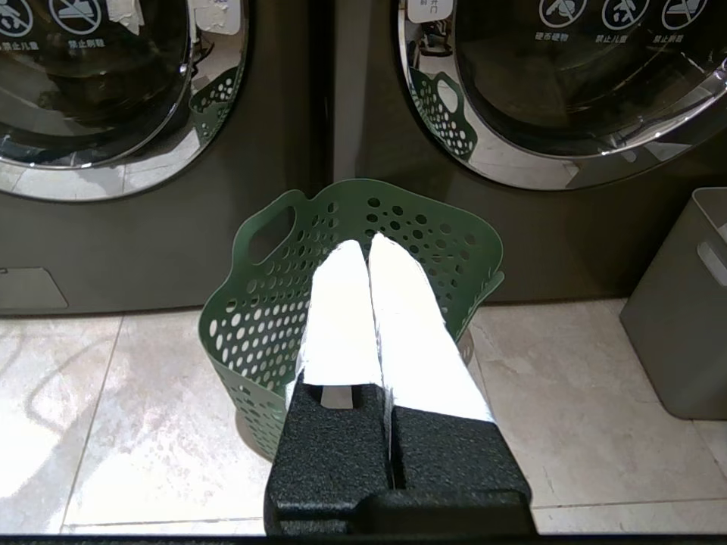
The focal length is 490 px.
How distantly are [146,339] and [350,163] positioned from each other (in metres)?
0.502

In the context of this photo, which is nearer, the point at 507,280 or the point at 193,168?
the point at 193,168

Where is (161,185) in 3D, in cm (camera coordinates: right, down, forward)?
(-30.4, -13.2, 71.3)

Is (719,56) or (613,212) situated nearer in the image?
(719,56)

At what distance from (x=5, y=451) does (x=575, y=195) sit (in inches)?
38.88

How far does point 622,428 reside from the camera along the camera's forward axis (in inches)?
33.18

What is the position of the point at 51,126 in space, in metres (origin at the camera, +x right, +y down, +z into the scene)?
(-0.427, -0.200, 0.633)

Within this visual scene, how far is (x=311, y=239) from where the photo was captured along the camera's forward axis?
740 mm

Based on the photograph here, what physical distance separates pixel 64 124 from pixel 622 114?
2.522 feet

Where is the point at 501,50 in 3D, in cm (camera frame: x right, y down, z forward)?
(16.8, -27.3, 61.4)

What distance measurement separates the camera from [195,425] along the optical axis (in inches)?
30.77

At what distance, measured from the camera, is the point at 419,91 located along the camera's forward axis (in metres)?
0.638

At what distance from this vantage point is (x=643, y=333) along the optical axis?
912 millimetres

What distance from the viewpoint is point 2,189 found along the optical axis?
668mm

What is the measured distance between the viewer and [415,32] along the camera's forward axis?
0.583m

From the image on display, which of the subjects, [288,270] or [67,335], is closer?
[288,270]

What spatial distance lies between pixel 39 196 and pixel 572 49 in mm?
757

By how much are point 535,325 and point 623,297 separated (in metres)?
0.201

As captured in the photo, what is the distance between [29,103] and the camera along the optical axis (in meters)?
0.608

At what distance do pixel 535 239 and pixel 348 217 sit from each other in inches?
12.90

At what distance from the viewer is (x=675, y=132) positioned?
0.703 metres
